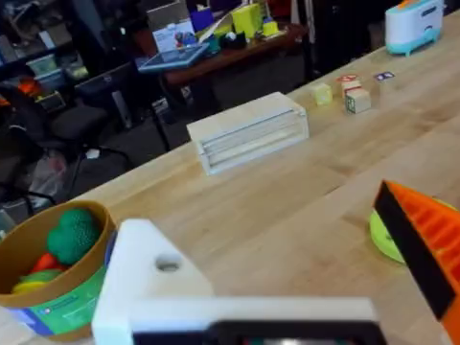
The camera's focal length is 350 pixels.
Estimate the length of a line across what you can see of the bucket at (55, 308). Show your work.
True size ≈ 14.0 cm
Opposite edges: (30, 326), (59, 205)
Size in the image = √((59 − 30)² + (326 − 205)²) = 124 px
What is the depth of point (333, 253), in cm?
38.0
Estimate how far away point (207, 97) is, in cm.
164.0
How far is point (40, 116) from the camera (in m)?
2.208
